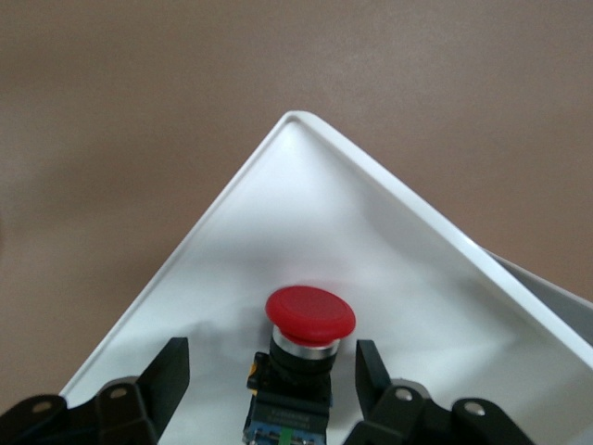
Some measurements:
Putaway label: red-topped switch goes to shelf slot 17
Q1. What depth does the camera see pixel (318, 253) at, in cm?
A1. ~16.3 centimetres

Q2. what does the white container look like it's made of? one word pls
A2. Plastic

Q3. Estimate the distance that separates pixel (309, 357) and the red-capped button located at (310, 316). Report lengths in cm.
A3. ~1.8 centimetres

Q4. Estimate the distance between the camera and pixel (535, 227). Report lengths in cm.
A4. ~31.0 centimetres

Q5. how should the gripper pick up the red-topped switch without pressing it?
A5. Grip the sides of its body

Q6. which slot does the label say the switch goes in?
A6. Shelf slot 17

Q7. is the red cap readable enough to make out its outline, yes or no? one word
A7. Yes

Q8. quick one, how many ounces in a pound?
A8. 16 ounces

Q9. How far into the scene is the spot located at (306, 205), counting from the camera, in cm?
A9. ~15.5 centimetres

